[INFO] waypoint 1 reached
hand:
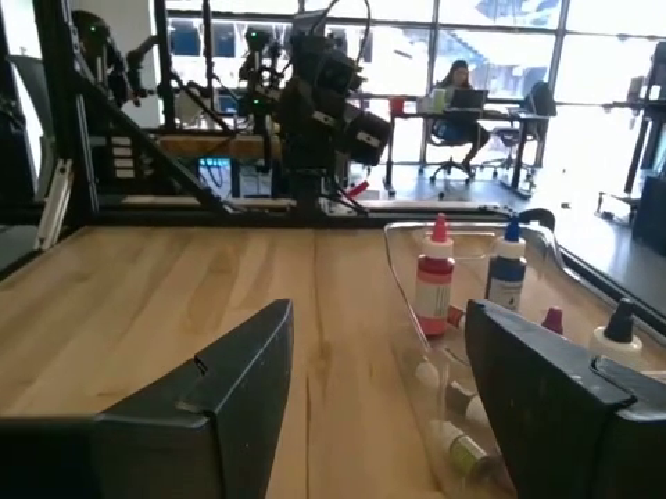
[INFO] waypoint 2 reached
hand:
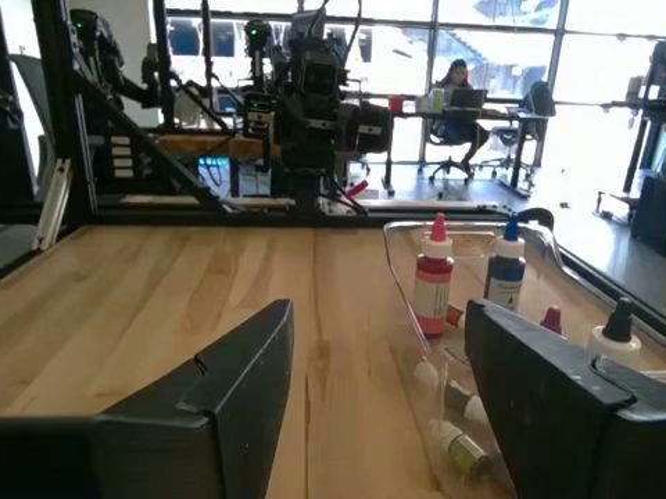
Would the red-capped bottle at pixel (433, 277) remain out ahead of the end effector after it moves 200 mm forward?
Yes.
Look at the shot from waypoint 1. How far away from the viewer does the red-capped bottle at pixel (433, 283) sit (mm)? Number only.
426
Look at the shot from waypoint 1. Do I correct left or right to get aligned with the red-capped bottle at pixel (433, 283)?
right
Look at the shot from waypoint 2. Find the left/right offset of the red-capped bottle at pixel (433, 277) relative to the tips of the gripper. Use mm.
right by 69
